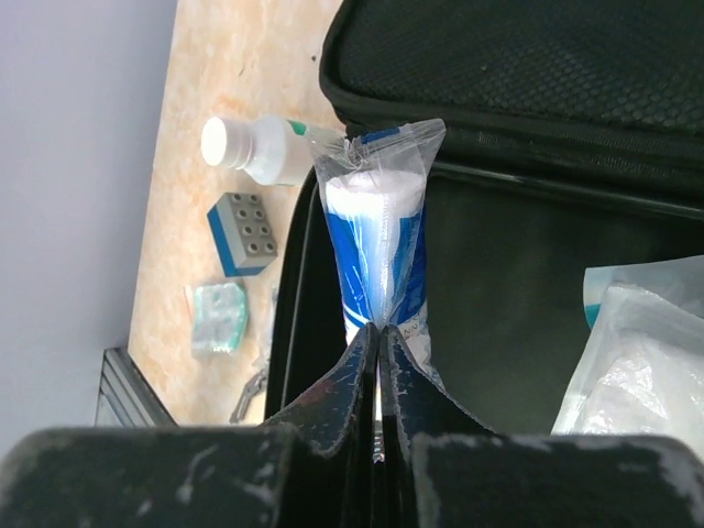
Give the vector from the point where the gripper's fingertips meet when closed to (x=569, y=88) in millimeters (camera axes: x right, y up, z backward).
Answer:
(61, 79, 0)

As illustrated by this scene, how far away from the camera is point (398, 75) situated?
201mm

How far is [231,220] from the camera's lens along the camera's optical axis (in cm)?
41.3

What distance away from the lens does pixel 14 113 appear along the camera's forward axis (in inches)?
21.34

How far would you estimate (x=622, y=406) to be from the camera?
0.171m

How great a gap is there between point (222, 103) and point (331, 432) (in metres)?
0.457

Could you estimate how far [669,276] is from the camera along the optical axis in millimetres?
174

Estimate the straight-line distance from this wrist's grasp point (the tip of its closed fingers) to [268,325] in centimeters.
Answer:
30.0

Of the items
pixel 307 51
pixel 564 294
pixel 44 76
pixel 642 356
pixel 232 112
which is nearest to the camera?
pixel 642 356

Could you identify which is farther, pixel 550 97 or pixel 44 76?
pixel 44 76

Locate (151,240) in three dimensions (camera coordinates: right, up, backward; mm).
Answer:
(-246, 29, -608)

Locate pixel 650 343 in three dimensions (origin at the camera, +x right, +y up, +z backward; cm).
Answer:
(10.9, -2.9, -16.4)

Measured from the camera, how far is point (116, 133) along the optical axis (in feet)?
2.018

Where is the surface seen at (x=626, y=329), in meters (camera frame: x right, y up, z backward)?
(0.105, -0.025, -0.172)

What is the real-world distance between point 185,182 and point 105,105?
0.527 ft

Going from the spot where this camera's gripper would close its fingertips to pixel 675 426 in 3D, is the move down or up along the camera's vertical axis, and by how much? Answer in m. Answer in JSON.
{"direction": "down", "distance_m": 0.037}

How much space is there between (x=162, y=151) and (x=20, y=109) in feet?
0.478

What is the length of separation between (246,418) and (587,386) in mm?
365

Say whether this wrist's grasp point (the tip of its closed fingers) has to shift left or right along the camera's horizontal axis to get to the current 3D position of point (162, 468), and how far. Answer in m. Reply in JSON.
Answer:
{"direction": "left", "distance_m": 0.022}

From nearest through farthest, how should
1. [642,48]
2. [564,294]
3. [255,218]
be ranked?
[642,48]
[564,294]
[255,218]

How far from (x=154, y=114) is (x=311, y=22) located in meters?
0.337

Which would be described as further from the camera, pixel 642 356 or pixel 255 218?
pixel 255 218

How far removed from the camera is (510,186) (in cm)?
24.6

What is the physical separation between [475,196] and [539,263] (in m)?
0.054

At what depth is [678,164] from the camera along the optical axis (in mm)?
121

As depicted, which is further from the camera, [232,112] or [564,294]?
[232,112]

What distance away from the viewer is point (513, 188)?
24.6 centimetres
